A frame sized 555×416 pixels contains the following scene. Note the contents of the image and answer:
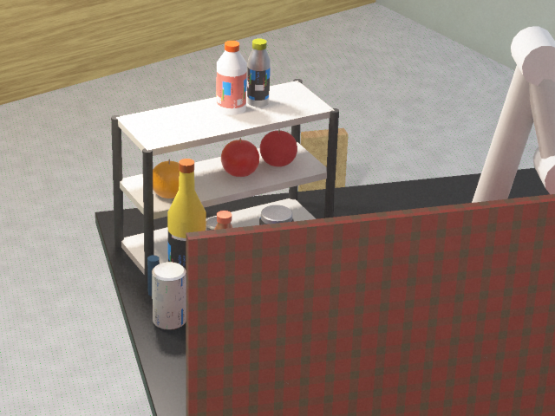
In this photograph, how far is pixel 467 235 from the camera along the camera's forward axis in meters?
2.266

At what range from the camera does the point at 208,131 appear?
303.9 cm

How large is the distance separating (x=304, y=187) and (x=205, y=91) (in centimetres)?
98.0

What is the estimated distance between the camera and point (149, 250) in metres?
3.065

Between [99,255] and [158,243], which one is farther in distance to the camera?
[99,255]

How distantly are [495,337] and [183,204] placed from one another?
81.1cm

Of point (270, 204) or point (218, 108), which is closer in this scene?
point (218, 108)

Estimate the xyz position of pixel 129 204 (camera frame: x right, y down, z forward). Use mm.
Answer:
(-502, -10, 5094)

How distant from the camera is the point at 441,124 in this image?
569.4 cm

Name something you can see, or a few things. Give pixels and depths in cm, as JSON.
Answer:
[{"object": "can", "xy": [168, 295], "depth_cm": 291.6}]

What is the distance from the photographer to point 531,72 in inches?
103.89

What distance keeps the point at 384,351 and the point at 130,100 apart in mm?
3587

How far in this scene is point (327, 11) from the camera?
6.577 metres

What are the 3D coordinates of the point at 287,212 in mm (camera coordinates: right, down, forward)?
(21, 10, 3113)

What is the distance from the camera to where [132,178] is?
3.161 metres

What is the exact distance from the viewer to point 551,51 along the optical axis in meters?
2.622

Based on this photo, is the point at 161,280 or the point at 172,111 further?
the point at 172,111

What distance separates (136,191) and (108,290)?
5.127 feet
